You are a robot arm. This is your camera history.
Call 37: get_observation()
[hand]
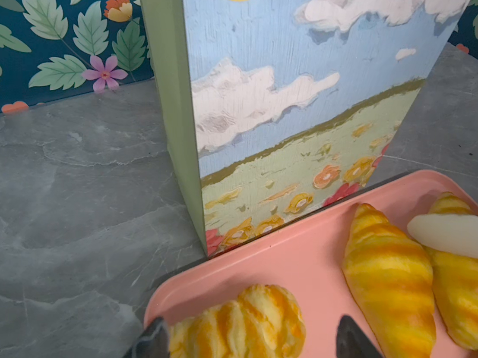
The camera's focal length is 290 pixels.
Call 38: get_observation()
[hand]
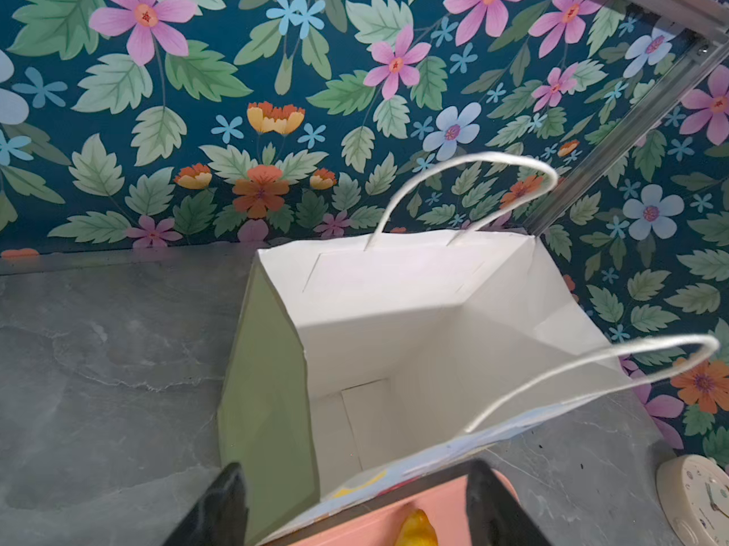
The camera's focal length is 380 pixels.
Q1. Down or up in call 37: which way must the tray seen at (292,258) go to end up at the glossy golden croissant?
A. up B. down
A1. B

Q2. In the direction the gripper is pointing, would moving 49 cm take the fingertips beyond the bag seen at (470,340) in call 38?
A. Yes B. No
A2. A

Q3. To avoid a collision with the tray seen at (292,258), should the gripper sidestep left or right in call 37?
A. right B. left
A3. B

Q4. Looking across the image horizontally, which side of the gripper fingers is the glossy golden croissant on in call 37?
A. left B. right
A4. A

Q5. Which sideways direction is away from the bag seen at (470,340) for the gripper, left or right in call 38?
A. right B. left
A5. B

